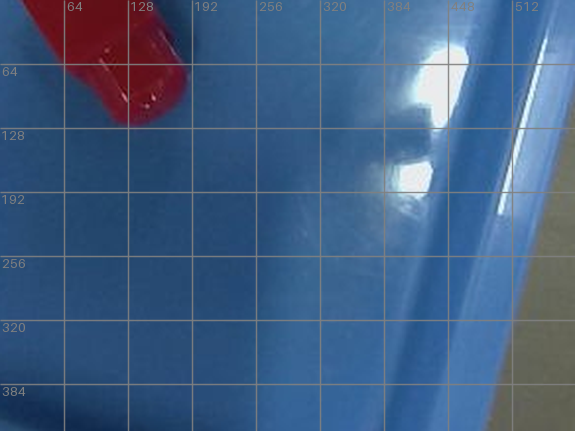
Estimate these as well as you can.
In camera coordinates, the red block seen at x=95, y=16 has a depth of 24.3cm.
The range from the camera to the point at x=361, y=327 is 26.4cm.
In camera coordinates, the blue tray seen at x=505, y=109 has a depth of 24.7cm.
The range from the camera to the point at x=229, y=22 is 27.3cm.
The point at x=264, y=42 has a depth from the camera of 27.1cm.
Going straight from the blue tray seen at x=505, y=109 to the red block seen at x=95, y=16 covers 11.4cm.
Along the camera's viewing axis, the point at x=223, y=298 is 26.7cm out.
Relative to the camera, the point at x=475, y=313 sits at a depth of 23.9cm.
